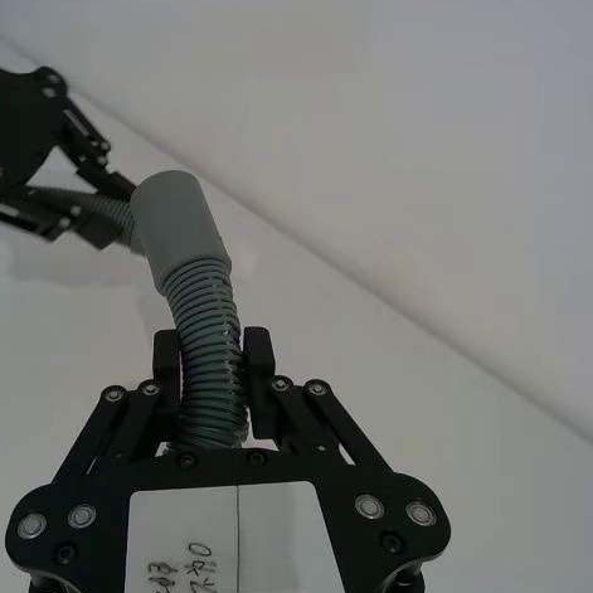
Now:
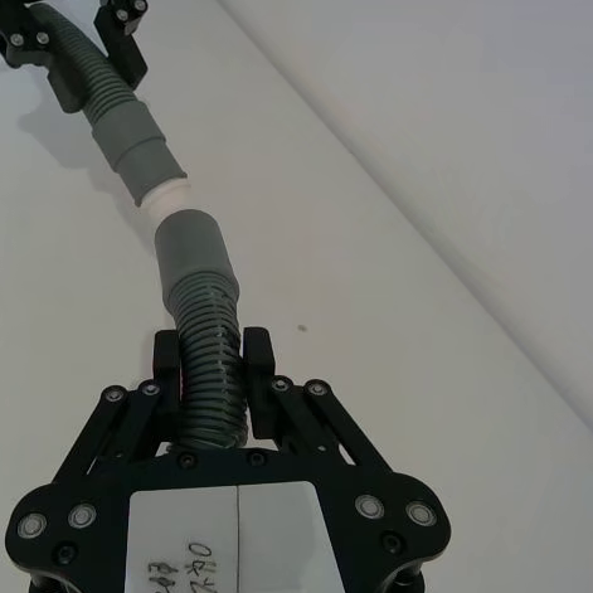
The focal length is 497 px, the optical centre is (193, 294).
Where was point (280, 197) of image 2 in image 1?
hidden
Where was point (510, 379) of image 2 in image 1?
[424, 382]
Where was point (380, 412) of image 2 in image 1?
hidden
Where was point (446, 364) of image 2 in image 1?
[365, 386]
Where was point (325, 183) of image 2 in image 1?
hidden
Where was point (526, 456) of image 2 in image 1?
[458, 452]
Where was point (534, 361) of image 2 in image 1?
[440, 357]
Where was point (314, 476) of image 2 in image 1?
on the gripper
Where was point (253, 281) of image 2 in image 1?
hidden
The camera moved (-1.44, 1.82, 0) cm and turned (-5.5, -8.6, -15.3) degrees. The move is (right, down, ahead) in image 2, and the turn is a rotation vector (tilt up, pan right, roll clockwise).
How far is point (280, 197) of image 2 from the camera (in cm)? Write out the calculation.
Same point in image 1: hidden, so can't triangulate
Depth by eye ≈ 34.1 cm
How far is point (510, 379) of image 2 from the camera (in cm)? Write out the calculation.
Same point in image 1: (424, 382)
Lens distortion: small
Corrected for the turn = (424, 382) rotated by (5.5, 8.6, 15.3) degrees = (488, 411)
Shift in y = 411 - 379 = 32 px
Pixels from centre = 411 - 294 = 117 px
Depth = (focal length × move down - pixels from centre × move ahead) / shift = (497 × 1.82 - 117 × 0) / 32 = (904.54 - 0) / 32 = 904.54 / 32 = 28.3 cm
